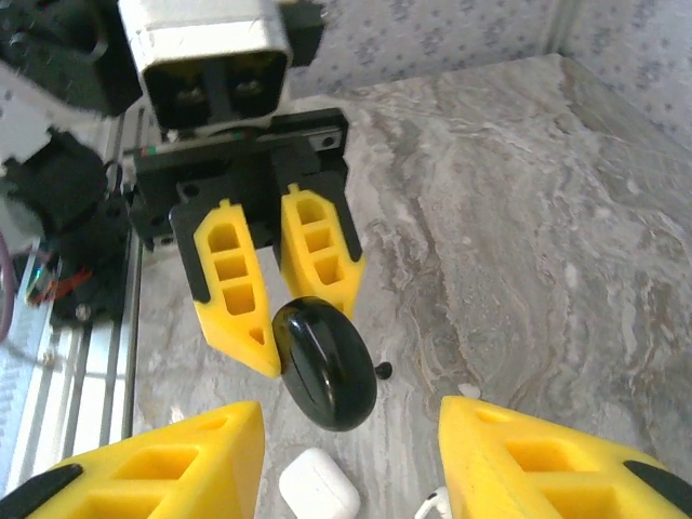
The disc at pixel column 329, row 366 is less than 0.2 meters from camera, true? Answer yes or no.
Yes.
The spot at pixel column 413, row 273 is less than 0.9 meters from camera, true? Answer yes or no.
Yes.
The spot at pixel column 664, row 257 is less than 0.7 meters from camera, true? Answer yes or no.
Yes.
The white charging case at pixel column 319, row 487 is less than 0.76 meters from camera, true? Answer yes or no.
Yes.
